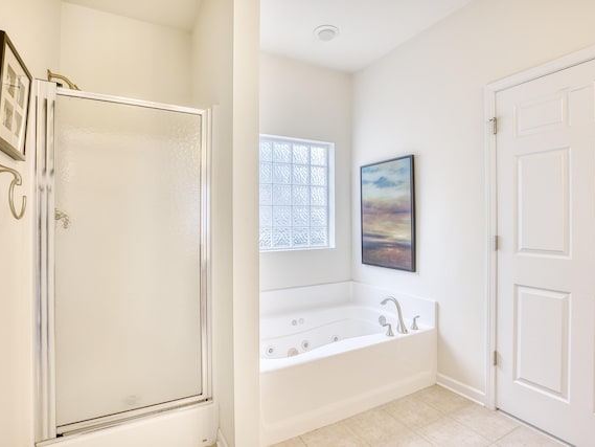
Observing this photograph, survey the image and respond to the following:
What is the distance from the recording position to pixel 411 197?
8.68 feet

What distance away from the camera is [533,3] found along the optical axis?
1814 mm

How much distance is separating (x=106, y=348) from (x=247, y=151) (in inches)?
51.1

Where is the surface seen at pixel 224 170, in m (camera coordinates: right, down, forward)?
(-0.40, -0.29, 1.74)

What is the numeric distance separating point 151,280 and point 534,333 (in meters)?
2.28

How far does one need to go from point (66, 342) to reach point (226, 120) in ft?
4.56

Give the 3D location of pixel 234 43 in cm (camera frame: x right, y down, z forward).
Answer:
(-31, -90, 160)

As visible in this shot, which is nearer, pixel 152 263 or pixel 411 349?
pixel 152 263

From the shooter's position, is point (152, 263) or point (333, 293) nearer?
point (152, 263)

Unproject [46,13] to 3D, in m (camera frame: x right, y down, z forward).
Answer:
(-1.46, -1.22, 1.90)

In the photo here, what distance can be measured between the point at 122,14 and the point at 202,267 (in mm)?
2070

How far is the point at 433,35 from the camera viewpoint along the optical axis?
2.46m

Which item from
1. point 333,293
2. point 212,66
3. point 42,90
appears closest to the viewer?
point 42,90

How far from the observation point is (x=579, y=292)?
64.4 inches

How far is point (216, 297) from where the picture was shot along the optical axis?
74.2 inches

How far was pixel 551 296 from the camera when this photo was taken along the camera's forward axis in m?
1.75

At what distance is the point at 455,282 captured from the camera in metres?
2.30

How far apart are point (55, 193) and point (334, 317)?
235cm

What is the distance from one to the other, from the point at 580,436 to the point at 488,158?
65.0 inches

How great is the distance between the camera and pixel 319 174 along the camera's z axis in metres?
3.28

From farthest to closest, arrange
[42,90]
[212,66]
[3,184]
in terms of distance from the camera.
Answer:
[212,66], [42,90], [3,184]

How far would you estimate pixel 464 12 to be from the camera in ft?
7.26

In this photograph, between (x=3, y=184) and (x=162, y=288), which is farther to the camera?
(x=162, y=288)
